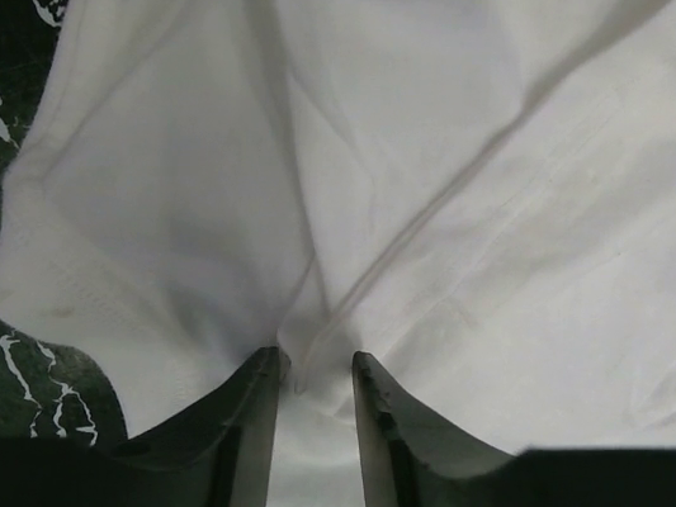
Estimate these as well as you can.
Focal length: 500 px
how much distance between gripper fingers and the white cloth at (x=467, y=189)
Approximately 6.9 centimetres.
